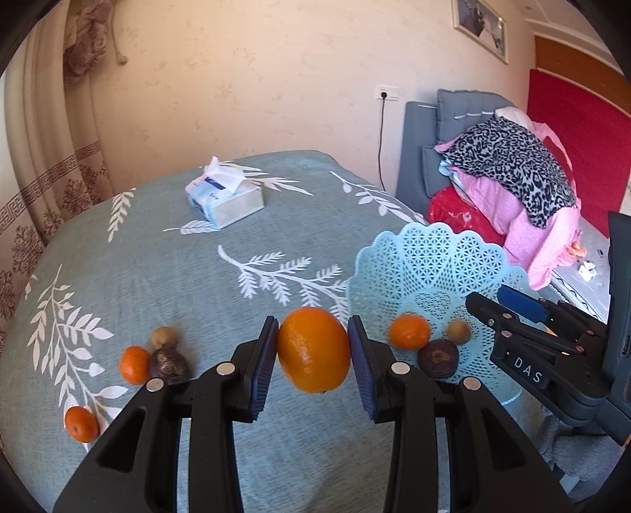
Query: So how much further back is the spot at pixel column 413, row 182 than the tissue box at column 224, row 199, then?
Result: 43.3 inches.
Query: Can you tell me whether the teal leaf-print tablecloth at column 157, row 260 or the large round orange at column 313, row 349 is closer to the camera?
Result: The large round orange.
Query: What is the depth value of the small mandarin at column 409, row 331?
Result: 7.6 inches.
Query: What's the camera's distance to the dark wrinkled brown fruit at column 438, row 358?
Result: 7.1 inches.
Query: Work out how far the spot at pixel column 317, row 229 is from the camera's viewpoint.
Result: 13.9 inches.
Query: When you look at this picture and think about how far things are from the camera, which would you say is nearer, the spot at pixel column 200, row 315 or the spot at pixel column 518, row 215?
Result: The spot at pixel column 200, row 315.
